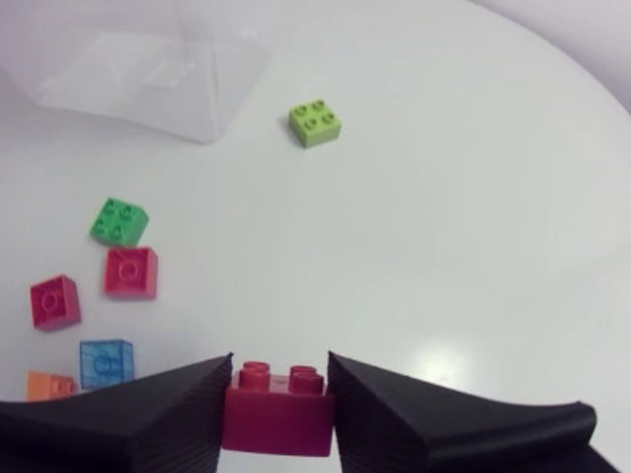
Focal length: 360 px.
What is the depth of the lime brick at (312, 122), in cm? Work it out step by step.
True span ≈ 3.4 cm
Edge pixels: (292, 129), (334, 116)
Span in pixels = sqrt((334 - 292)^2 + (129 - 116)^2) = 44 px
Depth = focal length * true span / span in pixels = 360 * 3.4 / 44 = 27.8 cm
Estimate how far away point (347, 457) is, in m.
0.080
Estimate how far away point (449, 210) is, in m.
0.271
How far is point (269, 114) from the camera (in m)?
0.294
